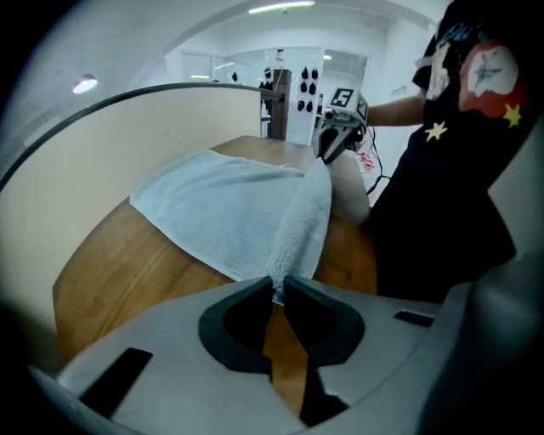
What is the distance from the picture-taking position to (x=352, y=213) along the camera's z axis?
0.242 m

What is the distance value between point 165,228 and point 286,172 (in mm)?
293

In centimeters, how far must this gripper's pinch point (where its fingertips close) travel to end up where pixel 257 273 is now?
5.6

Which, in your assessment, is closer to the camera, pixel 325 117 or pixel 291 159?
pixel 325 117

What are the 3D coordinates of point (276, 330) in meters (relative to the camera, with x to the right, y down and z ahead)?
(0.003, 0.123, 0.109)

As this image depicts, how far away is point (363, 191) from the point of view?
0.305 m

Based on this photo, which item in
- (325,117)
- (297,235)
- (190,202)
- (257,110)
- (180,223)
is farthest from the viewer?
(257,110)

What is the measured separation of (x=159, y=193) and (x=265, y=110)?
3.578 ft

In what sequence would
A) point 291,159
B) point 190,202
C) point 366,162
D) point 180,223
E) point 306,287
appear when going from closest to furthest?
point 306,287 → point 180,223 → point 190,202 → point 291,159 → point 366,162

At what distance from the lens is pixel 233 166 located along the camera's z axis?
34.0 centimetres

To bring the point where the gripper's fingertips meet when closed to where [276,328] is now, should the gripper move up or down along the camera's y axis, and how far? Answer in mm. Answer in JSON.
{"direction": "down", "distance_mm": 68}

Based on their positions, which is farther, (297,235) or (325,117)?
(325,117)

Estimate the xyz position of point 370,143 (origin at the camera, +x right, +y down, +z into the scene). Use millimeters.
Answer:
(1537, -1171, 1603)

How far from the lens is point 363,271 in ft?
0.514

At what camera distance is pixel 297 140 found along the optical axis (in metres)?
2.908

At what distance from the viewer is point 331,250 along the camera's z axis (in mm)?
182

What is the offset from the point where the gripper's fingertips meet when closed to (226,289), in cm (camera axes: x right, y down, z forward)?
(-4.0, -0.4, -3.3)

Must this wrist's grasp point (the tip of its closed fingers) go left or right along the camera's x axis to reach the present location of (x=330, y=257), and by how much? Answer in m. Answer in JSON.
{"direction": "right", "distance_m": 0.074}

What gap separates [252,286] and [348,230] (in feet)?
0.643

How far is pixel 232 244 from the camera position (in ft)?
0.584

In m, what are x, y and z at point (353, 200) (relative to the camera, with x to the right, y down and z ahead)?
(0.186, -0.035, 0.273)

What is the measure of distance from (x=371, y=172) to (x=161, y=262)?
1674 mm

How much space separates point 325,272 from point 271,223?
11.2 centimetres

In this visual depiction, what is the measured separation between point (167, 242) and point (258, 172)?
0.253m

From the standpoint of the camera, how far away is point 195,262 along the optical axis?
0.509 feet

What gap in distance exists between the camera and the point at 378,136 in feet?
4.738

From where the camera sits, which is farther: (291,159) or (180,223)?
(291,159)
